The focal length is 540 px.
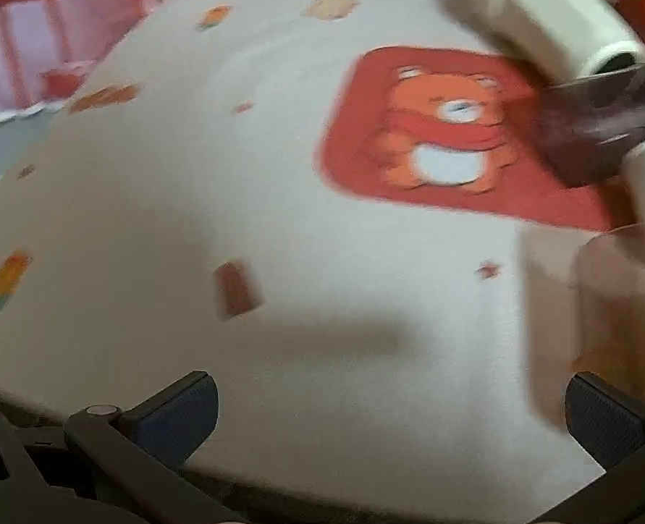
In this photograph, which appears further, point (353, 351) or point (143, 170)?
point (143, 170)

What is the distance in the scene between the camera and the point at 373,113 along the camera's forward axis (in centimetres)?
38.2

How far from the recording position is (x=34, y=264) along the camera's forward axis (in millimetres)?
326

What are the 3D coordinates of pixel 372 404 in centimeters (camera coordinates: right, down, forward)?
(2.3, 6.9, 25.6)

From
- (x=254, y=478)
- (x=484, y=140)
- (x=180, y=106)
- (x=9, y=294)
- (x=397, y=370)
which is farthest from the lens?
(x=180, y=106)

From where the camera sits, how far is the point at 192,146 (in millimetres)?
377

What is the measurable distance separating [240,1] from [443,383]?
1.435 ft

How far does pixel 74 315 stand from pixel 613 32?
0.40m

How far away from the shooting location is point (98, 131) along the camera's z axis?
40.0 cm

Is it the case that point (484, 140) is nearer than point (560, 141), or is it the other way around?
point (560, 141)

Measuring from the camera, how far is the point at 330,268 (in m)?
0.30

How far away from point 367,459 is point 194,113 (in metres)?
0.29

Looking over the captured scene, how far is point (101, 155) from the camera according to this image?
382 mm

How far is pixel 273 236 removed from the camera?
0.32 meters

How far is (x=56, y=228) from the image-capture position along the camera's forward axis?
1.123 feet

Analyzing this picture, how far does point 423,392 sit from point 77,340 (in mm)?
195

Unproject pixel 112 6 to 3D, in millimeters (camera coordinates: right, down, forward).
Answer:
(-353, -407, 767)

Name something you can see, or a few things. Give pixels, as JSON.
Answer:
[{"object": "brown cup", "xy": [638, 316]}]
